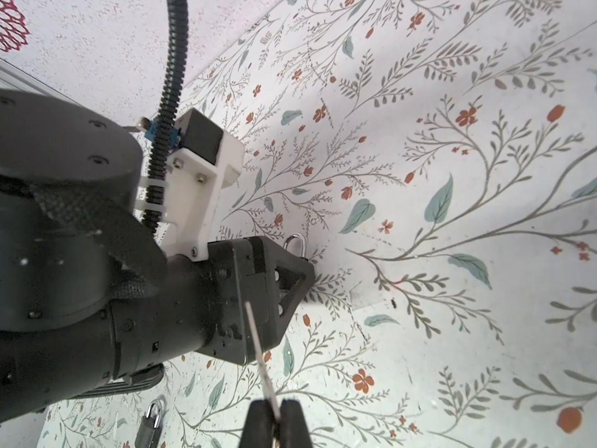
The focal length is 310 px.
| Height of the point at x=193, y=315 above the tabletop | 11.0 cm |
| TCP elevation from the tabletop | 12.9 cm |
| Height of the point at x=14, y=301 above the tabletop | 19.1 cm |
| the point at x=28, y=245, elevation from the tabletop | 19.5 cm |
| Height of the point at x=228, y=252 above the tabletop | 10.5 cm |
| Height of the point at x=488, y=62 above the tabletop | 0.0 cm |
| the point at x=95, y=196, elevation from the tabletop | 18.6 cm |
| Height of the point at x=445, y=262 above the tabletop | 0.0 cm |
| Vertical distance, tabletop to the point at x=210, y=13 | 3.7 cm |
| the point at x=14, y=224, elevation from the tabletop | 19.9 cm |
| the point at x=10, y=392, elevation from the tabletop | 17.9 cm |
